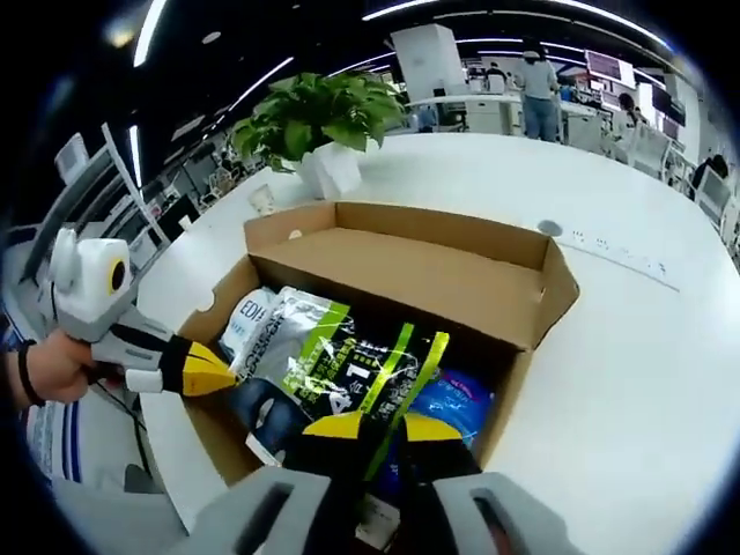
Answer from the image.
Prompt: How far from the camera would you say the spot at pixel <339, 337> is? Give it in cm. Answer in a sentence.
Response: That's 16.1 centimetres.

Prompt: Need the closer of the potted plant at <315, 120> and the spot at pixel <215, 138> to the camera. Answer in a sentence.
Response: The potted plant at <315, 120> is closer.

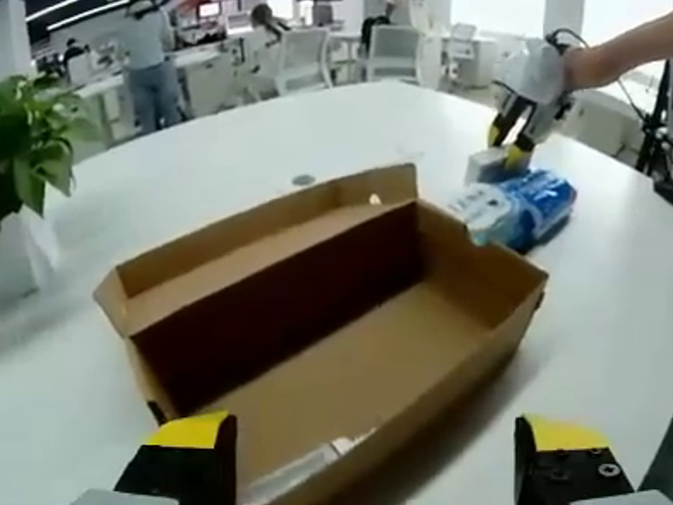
Prompt: How far from the camera would you say the spot at pixel <382, 375> is? Give it in cm. Answer in a sentence.
Response: That's 29.3 centimetres.

Prompt: Need the closer of the spot at pixel <266, 283> and the brown shoe box at <317, 332> to the camera. Answer in a sentence.
Response: The spot at pixel <266, 283> is closer.

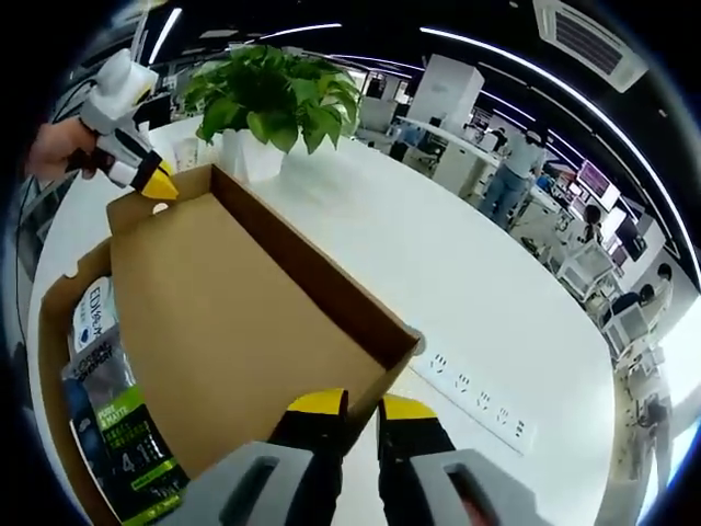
Prompt: How far from the camera would you say the long white power strip at <477, 400> is? Give it in cm. Answer in a sentence.
Response: That's 24.2 centimetres.

Prompt: Need the closer of the lid at <241, 329> and the tabletop at <438, 263> to the camera. Answer in a sentence.
Response: The lid is closer.

